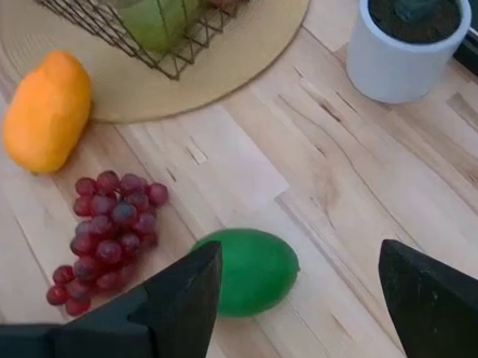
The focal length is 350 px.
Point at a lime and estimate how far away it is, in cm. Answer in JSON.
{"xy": [244, 271], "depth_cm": 23.9}
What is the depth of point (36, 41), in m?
0.391
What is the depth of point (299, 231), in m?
0.308
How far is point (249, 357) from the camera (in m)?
0.274
